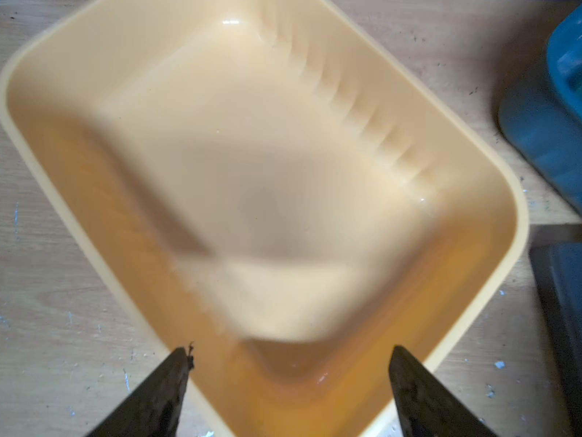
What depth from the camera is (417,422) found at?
0.077 meters

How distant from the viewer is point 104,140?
23.2 centimetres

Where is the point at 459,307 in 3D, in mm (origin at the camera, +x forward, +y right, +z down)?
(161, 108, 54)

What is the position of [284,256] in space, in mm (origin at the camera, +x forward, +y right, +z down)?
(218, -6, 32)

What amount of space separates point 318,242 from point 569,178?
0.733 ft

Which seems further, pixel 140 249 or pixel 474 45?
pixel 474 45

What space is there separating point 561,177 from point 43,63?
0.445 metres

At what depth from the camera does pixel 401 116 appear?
209mm

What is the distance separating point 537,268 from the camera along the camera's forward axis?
0.744 ft

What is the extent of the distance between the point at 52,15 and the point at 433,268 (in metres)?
0.474

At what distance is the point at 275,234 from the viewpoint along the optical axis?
0.221 meters

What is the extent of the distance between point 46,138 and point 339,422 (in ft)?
0.981

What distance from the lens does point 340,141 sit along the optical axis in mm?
239

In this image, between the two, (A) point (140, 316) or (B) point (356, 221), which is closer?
(A) point (140, 316)

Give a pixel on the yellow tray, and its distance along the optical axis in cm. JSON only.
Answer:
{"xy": [227, 132], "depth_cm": 23.8}

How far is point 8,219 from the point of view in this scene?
21.9 cm

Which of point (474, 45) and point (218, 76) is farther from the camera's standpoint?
point (474, 45)

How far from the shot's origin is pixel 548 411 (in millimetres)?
207
